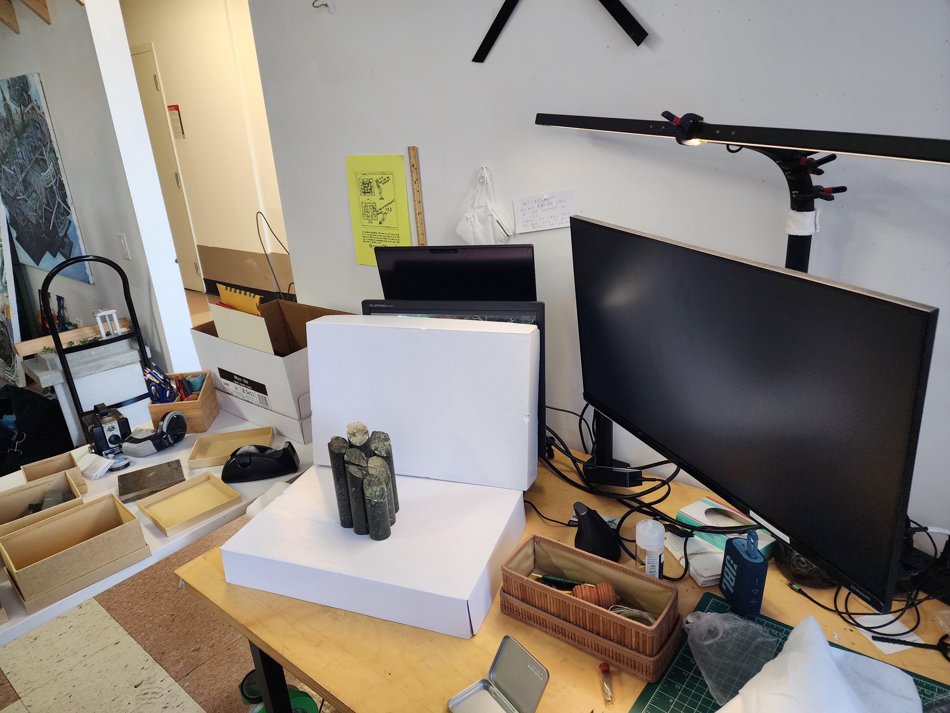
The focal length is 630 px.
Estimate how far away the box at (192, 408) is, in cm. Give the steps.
Edges: (148, 407), (218, 407)
Physical span: about 18.2 cm
Apparent span = 218 - 148 = 70 px
Depth = focal length * physical span / apparent span = 630 * 18.2 / 70 = 163.8 cm
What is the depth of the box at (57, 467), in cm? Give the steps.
Edges: (23, 473), (81, 473)
Physical span: about 12.3 cm
Apparent span = 81 - 23 = 58 px
Depth = focal length * physical span / apparent span = 630 * 12.3 / 58 = 133.6 cm
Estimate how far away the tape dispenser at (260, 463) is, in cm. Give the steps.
Edges: (223, 467), (299, 459)
Physical span: about 16.4 cm
Apparent span = sqrt((299 - 223)^2 + (467 - 459)^2) = 76 px
Depth = focal length * physical span / apparent span = 630 * 16.4 / 76 = 135.9 cm
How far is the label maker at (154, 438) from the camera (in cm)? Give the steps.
Edges: (123, 452), (185, 419)
Physical span: about 16.9 cm
Apparent span = sqrt((185 - 123)^2 + (452 - 419)^2) = 70 px
Depth = focal length * physical span / apparent span = 630 * 16.9 / 70 = 152.1 cm
